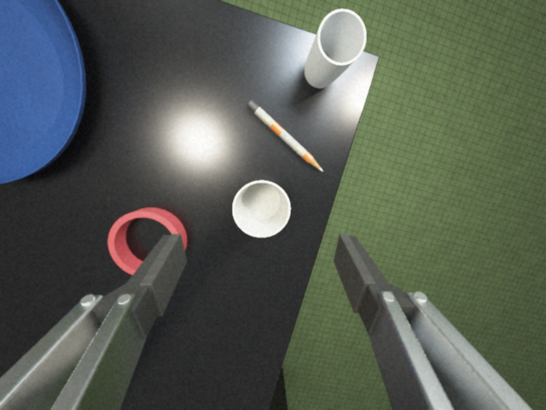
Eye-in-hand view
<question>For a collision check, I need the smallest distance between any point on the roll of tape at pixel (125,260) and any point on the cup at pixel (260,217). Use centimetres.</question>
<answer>8.5 centimeters</answer>
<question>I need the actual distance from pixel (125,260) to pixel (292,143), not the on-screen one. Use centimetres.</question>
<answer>27.1 centimeters</answer>
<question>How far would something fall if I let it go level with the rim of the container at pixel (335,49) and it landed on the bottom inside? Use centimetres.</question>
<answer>6.8 centimeters</answer>
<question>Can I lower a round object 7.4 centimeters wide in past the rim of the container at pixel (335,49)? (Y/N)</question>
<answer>N</answer>
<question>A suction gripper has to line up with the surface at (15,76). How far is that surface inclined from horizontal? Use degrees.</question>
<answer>0°</answer>
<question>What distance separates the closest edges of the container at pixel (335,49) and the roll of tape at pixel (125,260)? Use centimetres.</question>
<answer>25.2 centimeters</answer>
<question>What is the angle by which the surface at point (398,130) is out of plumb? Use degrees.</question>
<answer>90°</answer>
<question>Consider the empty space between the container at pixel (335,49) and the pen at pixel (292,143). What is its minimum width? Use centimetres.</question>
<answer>6.5 centimeters</answer>
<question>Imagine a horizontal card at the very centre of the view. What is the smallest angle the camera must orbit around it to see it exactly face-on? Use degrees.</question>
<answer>11°</answer>
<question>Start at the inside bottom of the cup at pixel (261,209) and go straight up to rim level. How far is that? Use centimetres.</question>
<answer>5.7 centimeters</answer>
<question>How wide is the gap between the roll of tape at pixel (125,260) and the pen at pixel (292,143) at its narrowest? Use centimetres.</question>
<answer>17.6 centimeters</answer>
